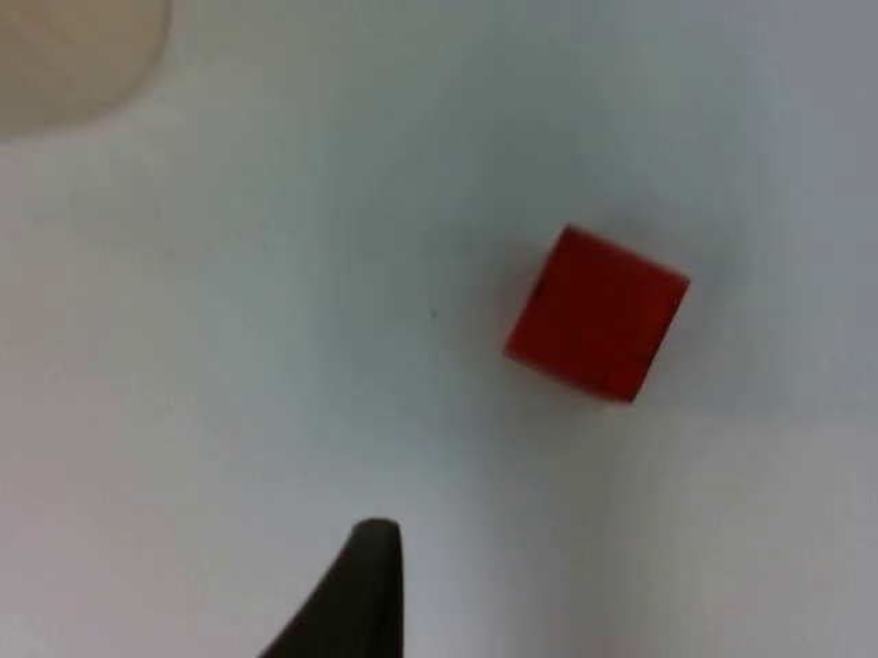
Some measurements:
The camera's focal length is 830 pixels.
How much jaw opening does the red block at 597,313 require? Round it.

About 0.05 m

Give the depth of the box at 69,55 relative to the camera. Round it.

About 0.32 m

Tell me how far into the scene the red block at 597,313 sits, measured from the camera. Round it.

About 0.29 m

